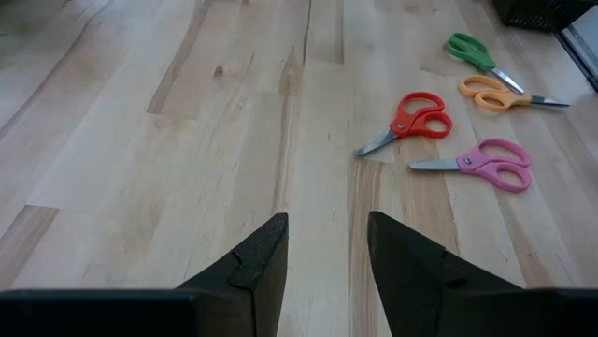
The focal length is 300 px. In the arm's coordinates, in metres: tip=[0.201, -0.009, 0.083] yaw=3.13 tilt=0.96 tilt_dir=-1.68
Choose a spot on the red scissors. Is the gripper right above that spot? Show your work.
Red scissors: pixel (407, 124)
Where the gripper would land: (298, 290)
Gap right in the picture ≈ 0.100 m
Gap up in the picture ≈ 0.146 m
Picture right, in the arm's axes = (cos(yaw), sin(yaw)) = (cos(3.13), sin(3.13)) = (-1.000, 0.012)
Picture up, in the arm's axes = (-sin(yaw), cos(yaw)) = (-0.012, -1.000)
Move = gap right × picture right + gap up × picture up = 0.100 × (-1.000, 0.012) + 0.146 × (-0.012, -1.000) = (-0.102, -0.145) m
Goal = tip + move = (0.201, -0.009) + (-0.102, -0.145) = (0.099, -0.154) m
Length of the move = √((-0.102)² + (-0.145)²) = 0.177 m
Lined up (within 0.02 m)? 0.177 ≥ 0.02, so no
